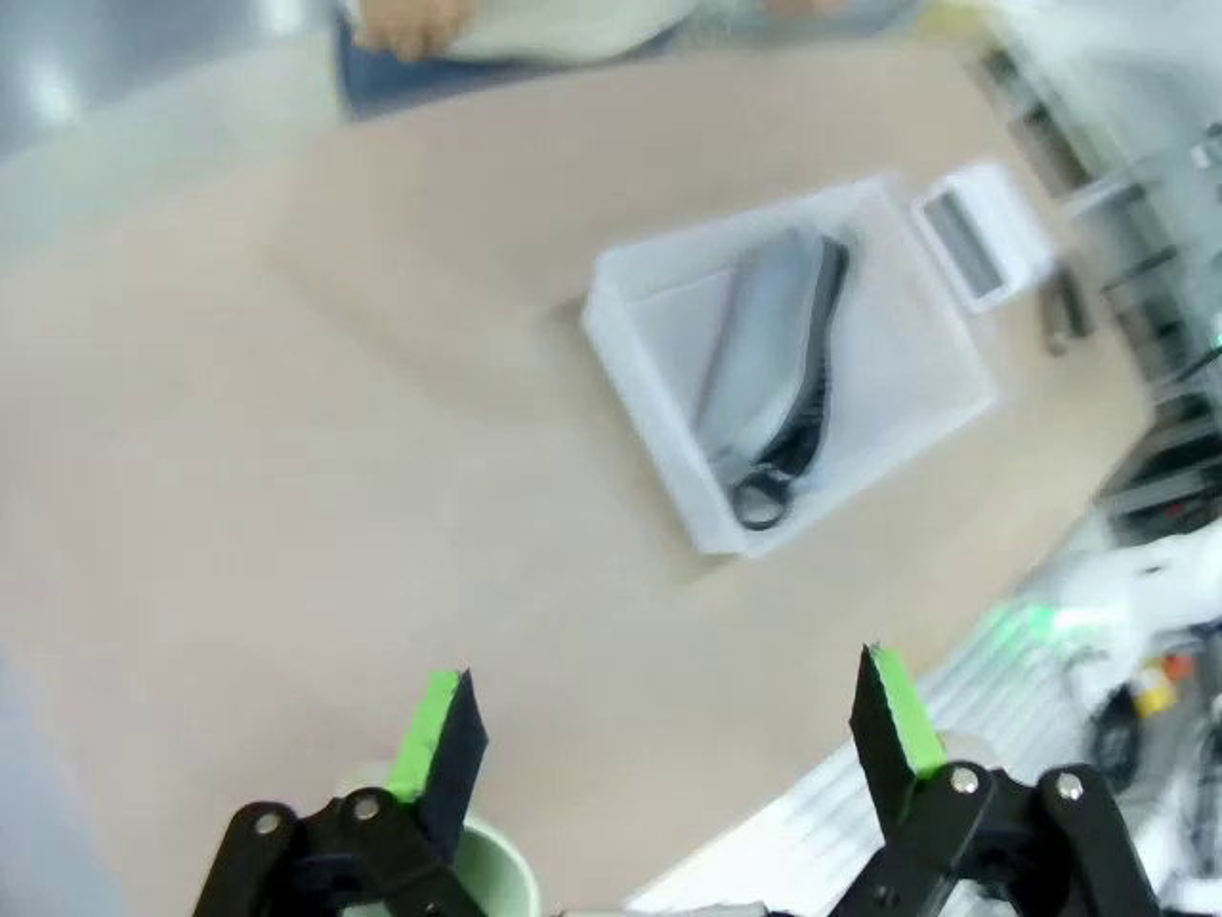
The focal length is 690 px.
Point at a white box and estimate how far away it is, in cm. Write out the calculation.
Position in the image: (909, 377)
Edges: (723, 221), (857, 489)
Size in pixels = √((857 − 723)² + (489 − 221)²) = 300 px
True size ≈ 21.1 cm
Distance = focal length × true size ÷ size in pixels = 690 × 21.1 ÷ 300 = 48.5 cm
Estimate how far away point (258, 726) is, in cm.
36.4
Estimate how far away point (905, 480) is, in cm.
56.3
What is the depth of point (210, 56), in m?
1.26
